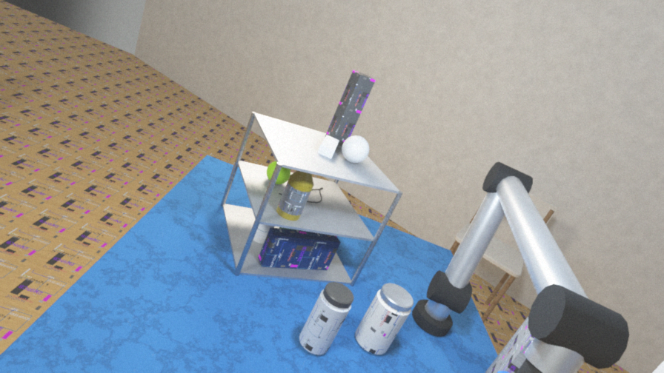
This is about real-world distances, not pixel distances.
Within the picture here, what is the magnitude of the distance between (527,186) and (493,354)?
0.443m

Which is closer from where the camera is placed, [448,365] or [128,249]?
[128,249]

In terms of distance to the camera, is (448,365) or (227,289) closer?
(227,289)

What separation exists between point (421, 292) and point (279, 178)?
522mm

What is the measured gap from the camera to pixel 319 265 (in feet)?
3.409

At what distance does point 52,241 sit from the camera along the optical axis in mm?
1832

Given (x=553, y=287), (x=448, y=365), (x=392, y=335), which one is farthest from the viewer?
(x=448, y=365)

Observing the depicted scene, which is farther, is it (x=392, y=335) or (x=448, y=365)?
(x=448, y=365)

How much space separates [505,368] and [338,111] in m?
0.694

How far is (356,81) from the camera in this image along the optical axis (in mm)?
1018

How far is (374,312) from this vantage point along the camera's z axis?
83.8cm

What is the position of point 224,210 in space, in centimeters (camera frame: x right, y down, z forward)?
(-29.8, 6.7, 112.2)

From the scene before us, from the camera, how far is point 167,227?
0.963 metres

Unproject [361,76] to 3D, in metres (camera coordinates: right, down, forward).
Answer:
(0.073, -0.273, 1.010)

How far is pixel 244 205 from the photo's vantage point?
1.199m

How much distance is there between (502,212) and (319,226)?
1.417 ft

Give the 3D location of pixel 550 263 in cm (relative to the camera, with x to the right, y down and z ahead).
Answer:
(32.8, 11.5, 61.1)

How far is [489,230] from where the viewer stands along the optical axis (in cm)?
95.6

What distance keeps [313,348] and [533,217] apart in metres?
0.481

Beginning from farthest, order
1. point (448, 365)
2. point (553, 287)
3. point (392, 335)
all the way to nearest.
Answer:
point (448, 365), point (392, 335), point (553, 287)

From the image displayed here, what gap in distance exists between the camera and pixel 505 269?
8.040ft

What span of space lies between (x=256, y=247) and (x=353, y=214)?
0.867 feet

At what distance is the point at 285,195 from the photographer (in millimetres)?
906
